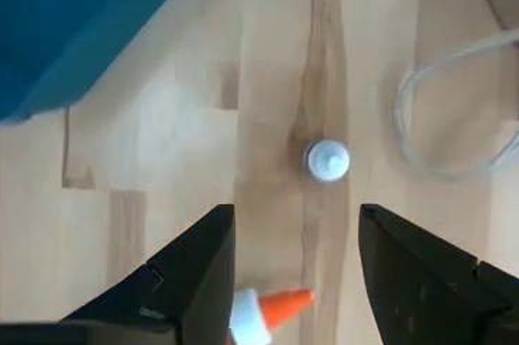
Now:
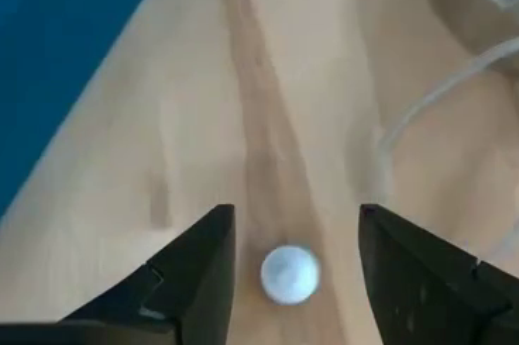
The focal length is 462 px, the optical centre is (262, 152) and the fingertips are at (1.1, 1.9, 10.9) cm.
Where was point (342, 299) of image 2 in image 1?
[351, 189]
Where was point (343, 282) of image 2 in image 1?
[355, 178]
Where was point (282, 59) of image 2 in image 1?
out of view
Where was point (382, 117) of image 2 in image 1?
[416, 59]
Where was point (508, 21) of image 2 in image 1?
out of view
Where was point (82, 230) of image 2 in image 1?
[165, 96]
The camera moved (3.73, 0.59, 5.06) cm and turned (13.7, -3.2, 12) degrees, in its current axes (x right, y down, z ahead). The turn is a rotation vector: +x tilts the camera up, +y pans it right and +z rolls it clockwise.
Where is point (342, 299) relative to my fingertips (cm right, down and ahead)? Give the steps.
Same point in image 1: (351, 189)
Lens distortion: small
Without the rotation = (351, 189) rotated by (-13.7, 3.2, -12) degrees = (401, 281)
Disparity in x = 401 − 342 = 59 px
Pixels from centre = 401 − 262 = 139 px
Depth = (focal length × move right − pixels from centre × move ahead) / disparity = (462 × 3.73 − 139 × 5.06) / 59 = (1723.26 − 703.34) / 59 = 1019.92 / 59 = 17.3 cm
Right of the camera = (x − centre x) × depth / focal length = (342 − 262) × 17.3 / 462 = 3.0 cm
Down from the camera = (y − centre y) × depth / focal length = (299 − 152) × 17.3 / 462 = 5.5 cm
Offset = (right, down, depth) − fingertips = (3.0, 5.5, 17.3) − (1.1, 1.9, 10.9) = (1.9, 3.6, 6.4) cm
Between the fingers? no
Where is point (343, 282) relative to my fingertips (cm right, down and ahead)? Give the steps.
Same point in image 1: (355, 178)
Lens distortion: small
Without the rotation = (355, 178) rotated by (-13.7, 3.2, -12) degrees = (402, 269)
Disparity in x = 402 − 343 = 59 px
Pixels from centre = 402 − 262 = 140 px
Depth = (focal length × move right − pixels from centre × move ahead) / disparity = (462 × 3.73 − 140 × 5.06) / 59 = (1723.26 − 708.4) / 59 = 1014.86 / 59 = 17.2 cm
Right of the camera = (x − centre x) × depth / focal length = (343 − 262) × 17.2 / 462 = 3.0 cm
Down from the camera = (y − centre y) × depth / focal length = (282 − 152) × 17.2 / 462 = 4.8 cm
Offset = (right, down, depth) − fingertips = (3.0, 4.8, 17.2) − (1.1, 1.9, 10.9) = (1.9, 2.9, 6.3) cm
Between the fingers? no
